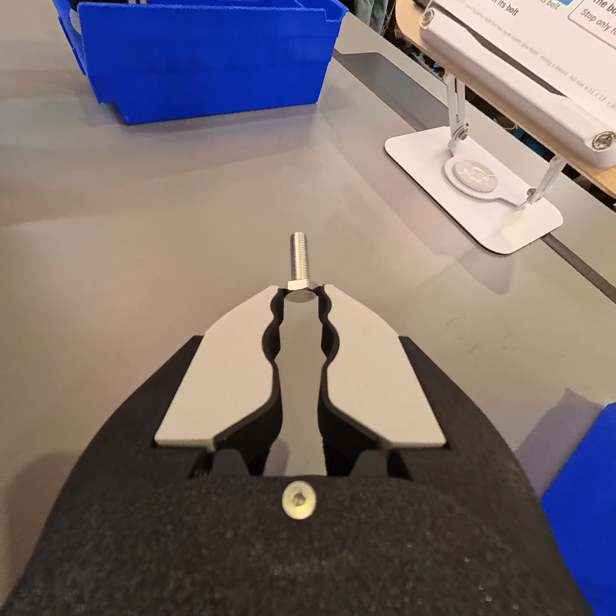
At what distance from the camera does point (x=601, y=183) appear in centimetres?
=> Approximately 21.5 centimetres.
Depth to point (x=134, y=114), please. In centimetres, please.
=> Approximately 30.6 centimetres.
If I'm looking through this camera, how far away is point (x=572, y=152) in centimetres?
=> Approximately 21.9 centimetres.
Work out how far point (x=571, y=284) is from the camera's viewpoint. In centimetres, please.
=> Approximately 32.2 centimetres.
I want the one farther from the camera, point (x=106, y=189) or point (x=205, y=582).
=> Point (x=106, y=189).
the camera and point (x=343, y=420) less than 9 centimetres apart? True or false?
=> True.
